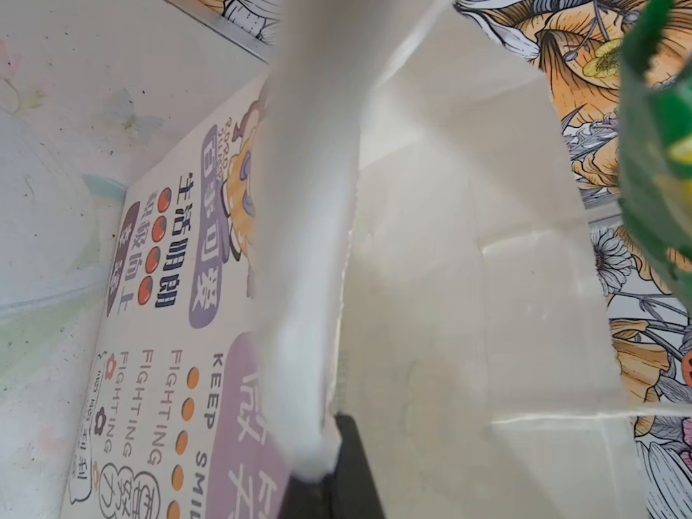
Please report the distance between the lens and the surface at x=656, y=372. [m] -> about 0.720 metres
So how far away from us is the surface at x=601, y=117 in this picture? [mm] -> about 580 millimetres
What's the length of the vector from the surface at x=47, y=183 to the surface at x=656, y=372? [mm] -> about 839 millimetres
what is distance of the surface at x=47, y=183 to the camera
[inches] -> about 11.4 inches
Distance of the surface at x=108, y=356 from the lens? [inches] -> about 10.8 inches
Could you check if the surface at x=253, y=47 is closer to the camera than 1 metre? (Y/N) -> Y
